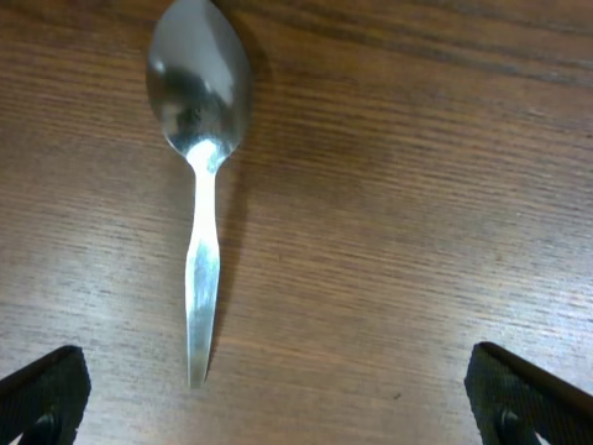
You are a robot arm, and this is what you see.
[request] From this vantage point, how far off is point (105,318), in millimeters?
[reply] 151 mm
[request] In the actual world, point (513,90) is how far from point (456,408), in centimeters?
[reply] 11.8 cm
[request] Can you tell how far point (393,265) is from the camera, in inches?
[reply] 5.2 in
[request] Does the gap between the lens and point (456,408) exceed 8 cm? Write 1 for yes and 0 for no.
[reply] 1
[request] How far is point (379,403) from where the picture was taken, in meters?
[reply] 0.159 m
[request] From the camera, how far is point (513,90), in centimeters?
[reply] 10.9 cm
